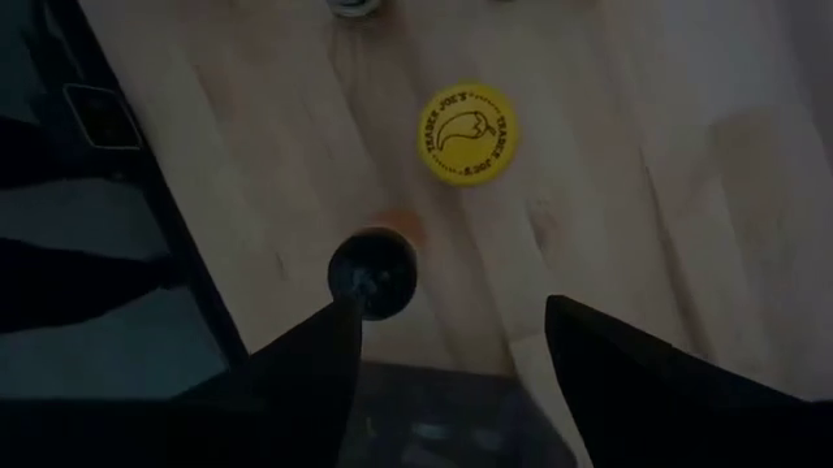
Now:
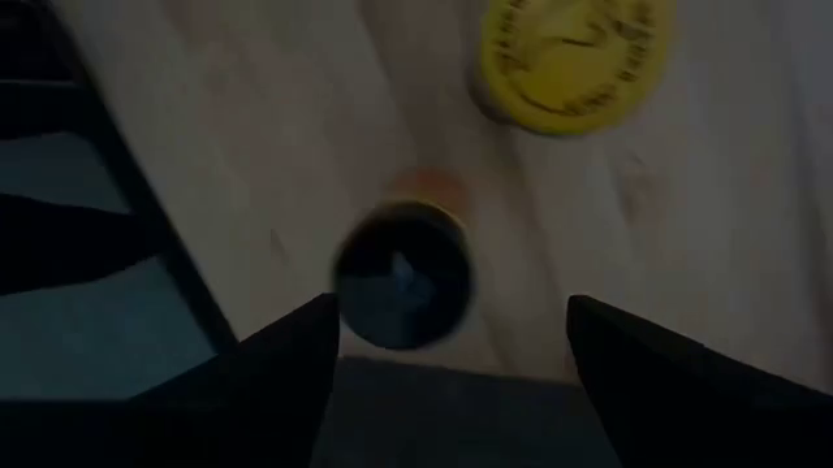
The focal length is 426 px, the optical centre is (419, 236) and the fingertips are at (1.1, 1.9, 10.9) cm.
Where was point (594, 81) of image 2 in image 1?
[478, 156]
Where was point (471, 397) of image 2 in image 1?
[430, 387]
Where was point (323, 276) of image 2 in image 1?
[321, 286]
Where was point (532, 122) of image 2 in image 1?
[448, 179]
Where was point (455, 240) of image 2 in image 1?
[406, 251]
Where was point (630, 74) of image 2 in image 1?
[497, 153]
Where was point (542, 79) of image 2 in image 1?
[449, 155]
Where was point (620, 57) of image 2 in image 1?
[491, 144]
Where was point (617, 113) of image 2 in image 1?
[492, 173]
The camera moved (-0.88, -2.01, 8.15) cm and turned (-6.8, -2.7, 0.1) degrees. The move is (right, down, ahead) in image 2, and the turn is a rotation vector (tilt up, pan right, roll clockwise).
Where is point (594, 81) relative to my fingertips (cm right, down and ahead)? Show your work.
Match in image 1: (478, 156)
Lens distortion: small
Without the rotation = (478, 156) rotated by (6.8, 2.7, -0.1) degrees = (501, 101)
Parallax in x = 501 - 594 = -93 px
Pixels from centre = 501 - 419 = 82 px
Depth = (focal length × move right - pixels from centre × move ahead) / parallax = (426 × (-0.88) - 82 × 8.15) / (-93) = (-374.88 - 668.3) / (-93) = -1043.18 / (-93) = 11.2 cm
Right of the camera = (x - centre x) × depth / focal length = (594 - 419) × 11.2 / 426 = 4.6 cm
Down from the camera = (y - centre y) × depth / focal length = (81 - 236) × 11.2 / 426 = -4.1 cm
From the fingertips = (right, down, depth) - fingertips = (4.6, -4.1, 11.2) - (1.1, 1.9, 10.9) = (3.5, -6.0, 0.3) cm
Between the fingers? no
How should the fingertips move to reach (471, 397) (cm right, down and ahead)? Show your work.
Match in image 1: (430, 387)
Lens distortion: small
Without the rotation = (430, 387) rotated by (6.8, 2.7, -0.1) degrees = (450, 332)
Parallax in y = 332 - 397 = -65 px
Pixels from centre = 332 - 236 = 96 px
Depth = (focal length × move down - pixels from centre × move ahead) / parallax = (426 × (-2.01) - 96 × 8.15) / (-65) = (-856.26 - 782.4) / (-65) = -1638.66 / (-65) = 25.2 cm
Right of the camera = (x - centre x) × depth / focal length = (471 - 419) × 25.2 / 426 = 3.1 cm
Down from the camera = (y - centre y) × depth / focal length = (397 - 236) × 25.2 / 426 = 9.5 cm
From the fingertips = (right, down, depth) - fingertips = (3.1, 9.5, 25.2) - (1.1, 1.9, 10.9) = (2.0, 7.6, 14.3) cm
Between the fingers? no
